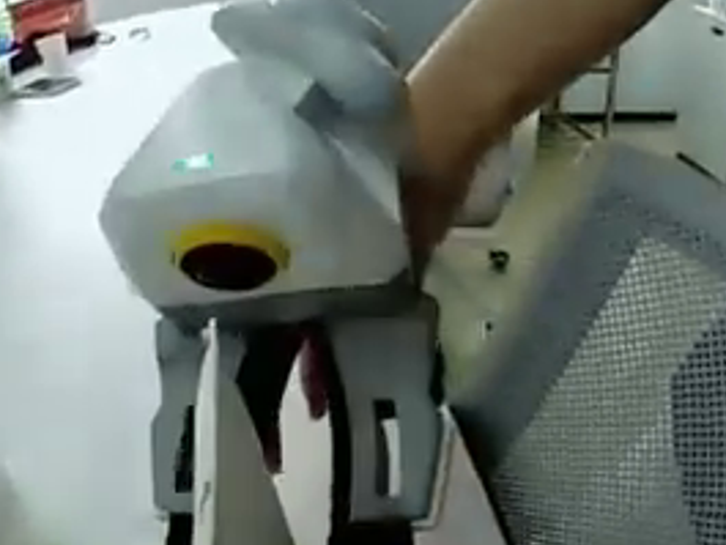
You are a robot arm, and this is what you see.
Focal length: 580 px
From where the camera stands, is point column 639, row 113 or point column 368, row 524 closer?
point column 368, row 524
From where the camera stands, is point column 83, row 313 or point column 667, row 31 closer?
point column 83, row 313
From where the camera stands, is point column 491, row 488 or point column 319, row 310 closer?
point column 319, row 310
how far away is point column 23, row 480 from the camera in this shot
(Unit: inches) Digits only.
10.4
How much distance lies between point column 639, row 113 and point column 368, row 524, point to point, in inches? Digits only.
128.8
